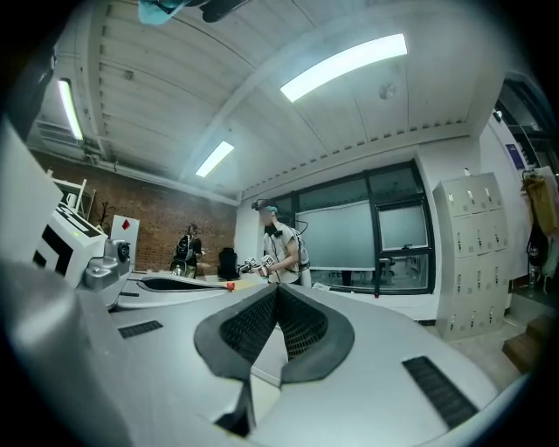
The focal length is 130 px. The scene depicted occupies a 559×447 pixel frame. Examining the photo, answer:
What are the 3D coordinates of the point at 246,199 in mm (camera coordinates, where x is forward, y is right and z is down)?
(3994, -1043, -652)

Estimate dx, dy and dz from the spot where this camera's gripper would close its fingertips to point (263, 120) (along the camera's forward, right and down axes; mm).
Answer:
(1524, -239, -1488)

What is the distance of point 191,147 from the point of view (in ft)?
6.581

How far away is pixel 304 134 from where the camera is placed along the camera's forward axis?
1855 mm

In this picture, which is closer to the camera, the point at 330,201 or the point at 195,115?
the point at 195,115

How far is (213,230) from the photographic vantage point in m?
3.578

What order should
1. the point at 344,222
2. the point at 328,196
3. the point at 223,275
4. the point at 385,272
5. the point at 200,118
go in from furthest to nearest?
the point at 223,275
the point at 328,196
the point at 344,222
the point at 385,272
the point at 200,118

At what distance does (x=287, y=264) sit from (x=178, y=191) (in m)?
3.416

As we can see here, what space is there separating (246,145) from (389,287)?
3.430 m

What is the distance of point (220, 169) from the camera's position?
2.838 metres

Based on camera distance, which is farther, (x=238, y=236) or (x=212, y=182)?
(x=238, y=236)

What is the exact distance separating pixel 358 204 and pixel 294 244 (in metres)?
1.756

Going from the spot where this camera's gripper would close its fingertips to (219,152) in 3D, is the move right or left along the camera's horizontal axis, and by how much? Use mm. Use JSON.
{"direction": "left", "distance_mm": 895}

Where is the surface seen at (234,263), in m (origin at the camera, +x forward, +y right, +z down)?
(3.658, -1.345, 1.254)

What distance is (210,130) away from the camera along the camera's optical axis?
58.29 inches

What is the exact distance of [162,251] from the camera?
2.472 meters

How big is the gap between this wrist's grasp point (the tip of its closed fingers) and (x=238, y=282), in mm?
1580

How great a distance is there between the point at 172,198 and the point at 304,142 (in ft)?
10.862

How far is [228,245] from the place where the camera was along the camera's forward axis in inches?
152.47

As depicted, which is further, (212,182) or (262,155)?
(212,182)

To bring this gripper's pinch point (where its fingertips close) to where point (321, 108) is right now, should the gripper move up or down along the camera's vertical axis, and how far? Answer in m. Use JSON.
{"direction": "up", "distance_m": 1.520}

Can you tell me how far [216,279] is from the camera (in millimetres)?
3262

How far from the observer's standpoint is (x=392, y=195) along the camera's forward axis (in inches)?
73.58

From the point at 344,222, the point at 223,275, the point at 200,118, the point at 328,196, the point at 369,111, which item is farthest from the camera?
the point at 223,275

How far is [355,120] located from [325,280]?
2.804 m

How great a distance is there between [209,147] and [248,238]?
2.441 meters

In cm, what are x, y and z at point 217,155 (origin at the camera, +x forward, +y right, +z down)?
(181.3, -98.0, -100.2)
